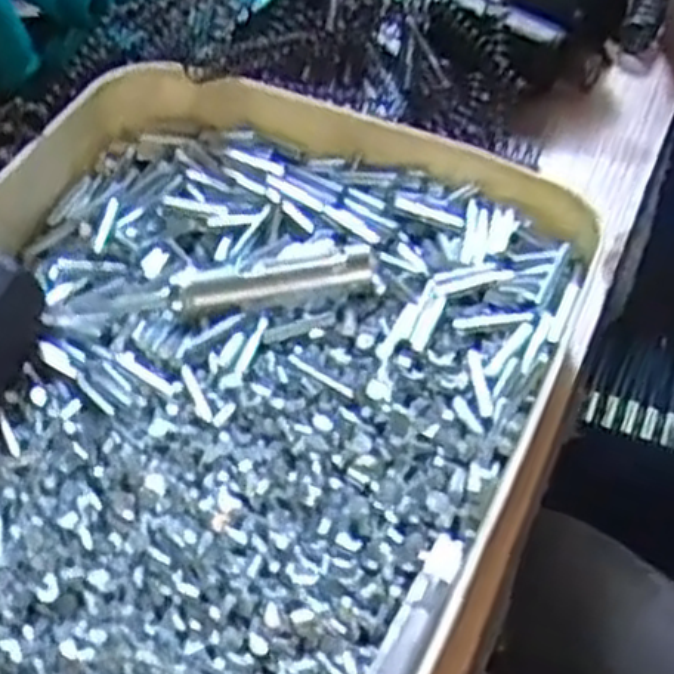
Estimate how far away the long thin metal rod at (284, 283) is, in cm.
38.8
